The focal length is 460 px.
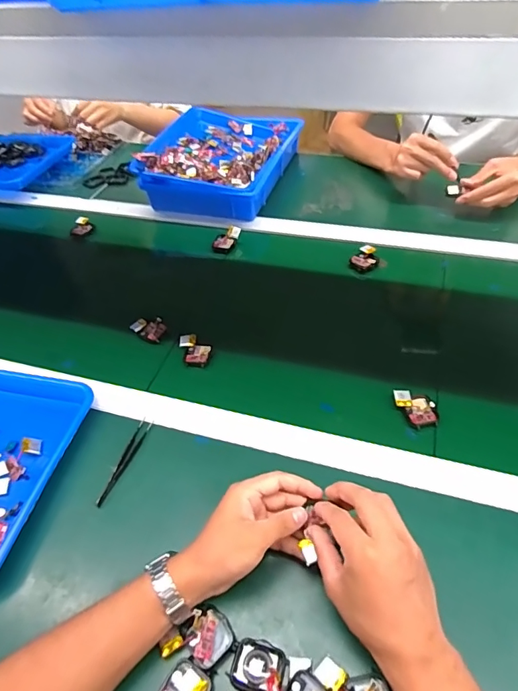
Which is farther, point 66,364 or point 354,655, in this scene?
point 66,364

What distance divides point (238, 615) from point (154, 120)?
1.097 metres

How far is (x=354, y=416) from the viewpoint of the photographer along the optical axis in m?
0.560

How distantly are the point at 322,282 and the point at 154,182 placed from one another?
566mm

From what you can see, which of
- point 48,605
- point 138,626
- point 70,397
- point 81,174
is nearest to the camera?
point 138,626

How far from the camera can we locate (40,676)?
0.345 m

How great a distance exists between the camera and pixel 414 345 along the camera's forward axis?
1.230 meters

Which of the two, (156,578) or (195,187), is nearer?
(156,578)

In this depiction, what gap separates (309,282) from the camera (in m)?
1.271

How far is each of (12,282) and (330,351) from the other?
85.3 centimetres

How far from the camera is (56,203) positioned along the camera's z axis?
37.90 inches

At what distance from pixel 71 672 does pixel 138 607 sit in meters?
0.062

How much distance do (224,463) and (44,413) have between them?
0.762 ft

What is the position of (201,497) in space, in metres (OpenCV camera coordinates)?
(-0.066, 0.173, 0.520)

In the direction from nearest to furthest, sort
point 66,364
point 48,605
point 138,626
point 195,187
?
point 138,626
point 48,605
point 66,364
point 195,187

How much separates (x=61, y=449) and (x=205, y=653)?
0.261m

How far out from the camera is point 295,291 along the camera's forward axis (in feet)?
4.262

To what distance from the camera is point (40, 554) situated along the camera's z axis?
1.562 ft

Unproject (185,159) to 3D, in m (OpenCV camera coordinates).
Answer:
(-0.137, -0.345, 0.846)

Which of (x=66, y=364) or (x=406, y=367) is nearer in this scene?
(x=66, y=364)

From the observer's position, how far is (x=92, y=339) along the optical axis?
2.165 feet

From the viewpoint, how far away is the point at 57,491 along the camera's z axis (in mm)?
506

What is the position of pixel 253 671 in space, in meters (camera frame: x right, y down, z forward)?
(-0.005, 0.277, 0.388)
